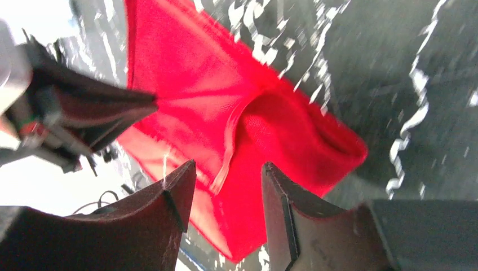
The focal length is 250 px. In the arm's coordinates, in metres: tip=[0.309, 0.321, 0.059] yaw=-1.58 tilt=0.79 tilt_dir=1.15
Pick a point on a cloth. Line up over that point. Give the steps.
Cloth: pixel (233, 121)
Going straight down, the gripper lands at: (269, 137)
Gap right in the picture ≈ -0.033 m
Gap up in the picture ≈ 0.002 m
Picture right, in the arm's axes = (cos(yaw), sin(yaw)) = (cos(-1.58), sin(-1.58)) = (-0.009, -1.000)
Picture up, in the arm's axes = (-sin(yaw), cos(yaw)) = (1.000, -0.009)
Move = gap right * picture right + gap up * picture up = -0.033 * (-0.009, -1.000) + 0.002 * (1.000, -0.009) = (0.002, 0.033) m
Target = tip + move = (0.309, 0.321) + (0.002, 0.033) = (0.311, 0.354) m
Distance to move = sqrt(0.002^2 + 0.033^2) = 0.033 m
Lined up before moving (within 0.02 m)? 0.033 >= 0.02, so no
